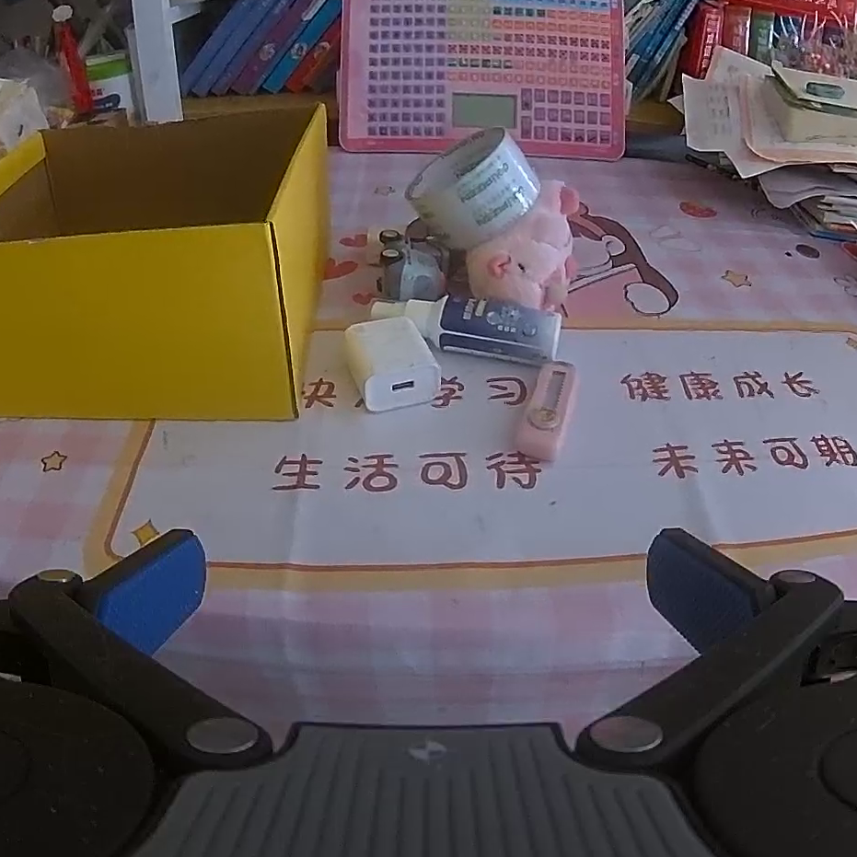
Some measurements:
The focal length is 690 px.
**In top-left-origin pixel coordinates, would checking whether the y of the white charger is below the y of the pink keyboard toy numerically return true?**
No

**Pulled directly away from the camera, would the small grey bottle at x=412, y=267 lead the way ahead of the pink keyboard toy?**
No

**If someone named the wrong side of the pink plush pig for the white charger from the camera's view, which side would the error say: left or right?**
Right

